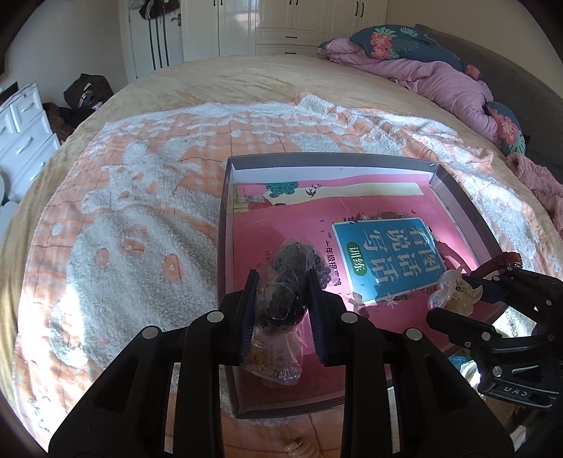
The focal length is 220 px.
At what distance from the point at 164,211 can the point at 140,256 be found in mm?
57

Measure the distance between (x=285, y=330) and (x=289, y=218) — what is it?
0.126m

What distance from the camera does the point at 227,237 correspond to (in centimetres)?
16.8

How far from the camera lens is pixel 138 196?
0.723 ft

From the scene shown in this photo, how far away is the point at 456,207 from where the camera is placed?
0.232 metres

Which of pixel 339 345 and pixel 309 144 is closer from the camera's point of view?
pixel 339 345

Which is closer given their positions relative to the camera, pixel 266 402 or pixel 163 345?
pixel 163 345

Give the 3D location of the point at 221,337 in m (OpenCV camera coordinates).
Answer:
(-0.022, 0.042, 0.070)

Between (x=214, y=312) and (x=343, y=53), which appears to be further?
(x=343, y=53)

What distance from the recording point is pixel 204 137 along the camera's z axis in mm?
313

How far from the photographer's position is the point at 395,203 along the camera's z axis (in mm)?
242

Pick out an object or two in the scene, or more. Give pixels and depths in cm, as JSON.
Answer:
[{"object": "grey tray", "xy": [225, 226], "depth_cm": 16.7}]

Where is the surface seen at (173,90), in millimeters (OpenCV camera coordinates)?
(-351, -438, 542)

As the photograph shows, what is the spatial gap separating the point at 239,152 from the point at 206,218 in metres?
0.127

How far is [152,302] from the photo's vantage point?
0.147 meters

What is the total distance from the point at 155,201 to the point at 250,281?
17.7cm

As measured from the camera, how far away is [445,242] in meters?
0.207

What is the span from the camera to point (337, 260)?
0.601 feet
